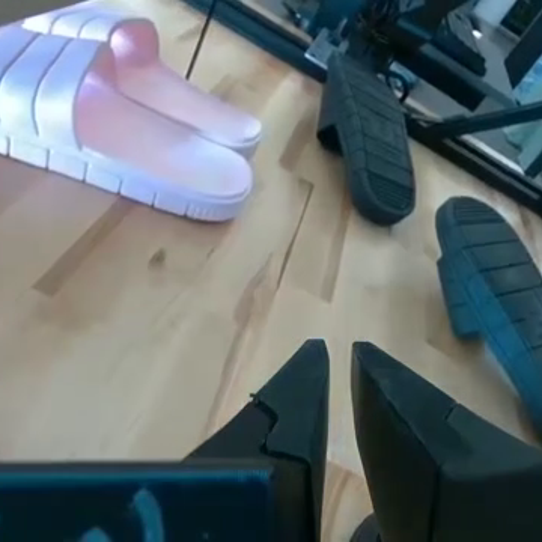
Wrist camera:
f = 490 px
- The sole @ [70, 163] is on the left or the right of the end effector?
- From what I can see, left.
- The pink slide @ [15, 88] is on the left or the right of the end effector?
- From what I can see, left.
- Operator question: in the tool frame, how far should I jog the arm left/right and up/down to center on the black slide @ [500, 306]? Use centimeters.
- It's 15 cm to the right and 10 cm down.
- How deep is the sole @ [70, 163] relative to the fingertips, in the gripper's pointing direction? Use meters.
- 0.24 m from the fingertips.
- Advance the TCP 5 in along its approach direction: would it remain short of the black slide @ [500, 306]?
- yes
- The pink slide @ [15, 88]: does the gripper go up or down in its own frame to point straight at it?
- To aim directly at the pink slide @ [15, 88], the end effector must shift, in its own frame, up.
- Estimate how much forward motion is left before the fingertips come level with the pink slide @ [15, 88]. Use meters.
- The pink slide @ [15, 88] is 0.24 m ahead.
